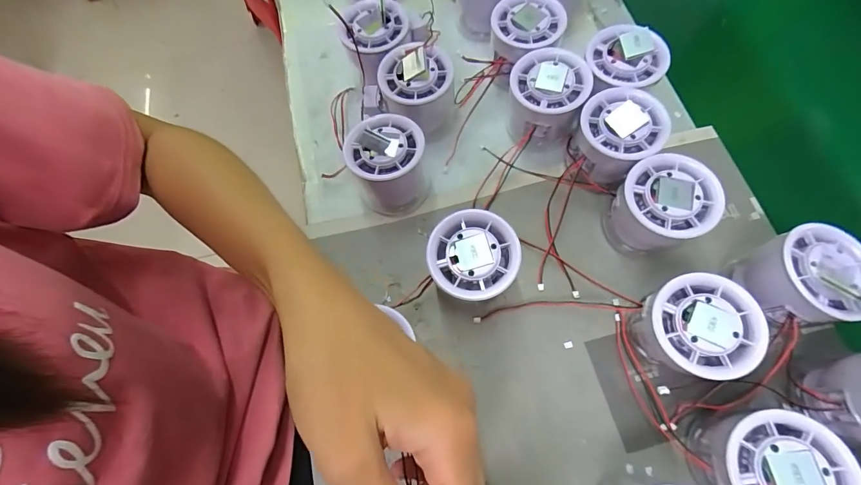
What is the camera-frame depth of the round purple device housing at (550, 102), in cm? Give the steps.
Edges: (549, 47), (549, 145)
True size parallel to the image plane ≈ 7.6 cm
Size in pixels = 145 − 47 = 98 px
Focal length ≈ 390 px
Distance from the camera = focal length × true size / size in pixels = 390 × 7.6 / 98 = 30.2 cm
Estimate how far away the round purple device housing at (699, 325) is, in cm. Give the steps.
Edges: (629, 325), (768, 325)
True size parallel to the image plane ≈ 8.6 cm
Size in pixels = 768 − 629 = 139 px
Distance from the camera = focal length × true size / size in pixels = 390 × 8.6 / 139 = 24.1 cm
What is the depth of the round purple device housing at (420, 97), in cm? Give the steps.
Edges: (428, 45), (428, 140)
True size parallel to the image plane ≈ 7.6 cm
Size in pixels = 140 − 45 = 95 px
Distance from the camera = focal length × true size / size in pixels = 390 × 7.6 / 95 = 31.2 cm
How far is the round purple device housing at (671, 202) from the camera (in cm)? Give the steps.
Edges: (603, 216), (722, 216)
True size parallel to the image plane ≈ 8.2 cm
Size in pixels = 722 − 603 = 119 px
Distance from the camera = focal length × true size / size in pixels = 390 × 8.2 / 119 = 26.9 cm
